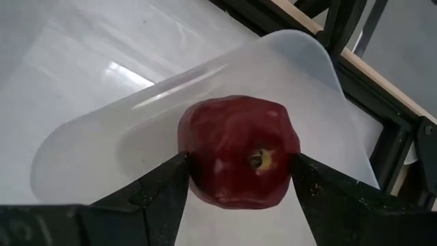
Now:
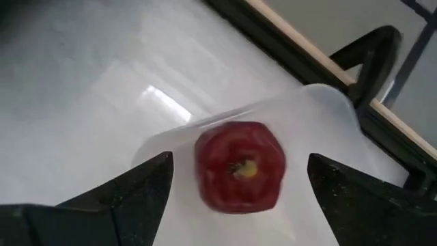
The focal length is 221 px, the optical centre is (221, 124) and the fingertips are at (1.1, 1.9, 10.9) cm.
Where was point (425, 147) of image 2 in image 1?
[400, 96]
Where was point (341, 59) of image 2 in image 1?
[307, 6]
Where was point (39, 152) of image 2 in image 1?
out of view
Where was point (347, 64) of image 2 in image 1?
[314, 11]
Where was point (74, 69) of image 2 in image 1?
out of view
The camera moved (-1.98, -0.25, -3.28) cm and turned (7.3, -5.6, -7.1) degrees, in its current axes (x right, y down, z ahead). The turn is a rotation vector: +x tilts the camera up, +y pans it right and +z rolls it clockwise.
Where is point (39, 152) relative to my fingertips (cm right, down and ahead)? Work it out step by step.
Match in image 1: out of view, so can't triangulate
Estimated depth ≈ 18.9 cm
Right of the camera ≈ -15.7 cm
Down from the camera ≈ 2.5 cm
From the fingertips = (right, down, depth) − fingertips = (-15.7, 2.5, 18.9) − (1.1, 1.9, 10.9) = (-16.8, 0.6, 8.0) cm
Between the fingers? no
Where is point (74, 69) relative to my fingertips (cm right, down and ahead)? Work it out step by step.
Match in image 1: out of view, so can't triangulate
Estimated depth ≈ 20.3 cm
Right of the camera = (x − centre x) × depth ÷ focal length = (74 − 221) × 20.3 ÷ 221 = -13.5 cm
Down from the camera = (y − centre y) × depth ÷ focal length = (69 − 124) × 20.3 ÷ 221 = -5.1 cm
From the fingertips = (right, down, depth) − fingertips = (-13.5, -5.1, 20.3) − (1.1, 1.9, 10.9) = (-14.6, -7.0, 9.4) cm
Between the fingers? no
